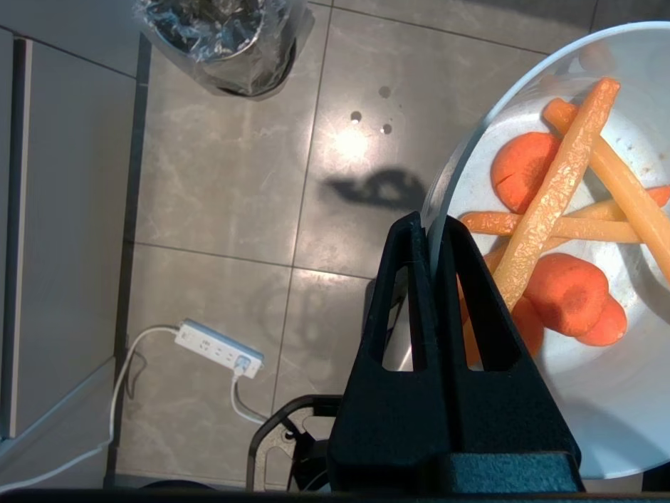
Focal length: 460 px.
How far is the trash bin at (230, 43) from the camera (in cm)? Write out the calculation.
Actual size: about 24.6 cm
Endpoints: (152, 43), (296, 43)
Apparent size = 296 - 152 = 144 px
Distance from the camera = focal length * actual size / apparent size = 460 * 24.6 / 144 = 78.6 cm
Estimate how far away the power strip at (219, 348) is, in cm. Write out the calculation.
Actual size: about 20.8 cm
Endpoints: (179, 329), (259, 368)
Apparent size = sqrt((259 - 179)^2 + (368 - 329)^2) = 89 px
Distance from the camera = focal length * actual size / apparent size = 460 * 20.8 / 89 = 107.5 cm
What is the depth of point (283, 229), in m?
1.090
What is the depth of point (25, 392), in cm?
71.4
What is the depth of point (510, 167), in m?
0.148
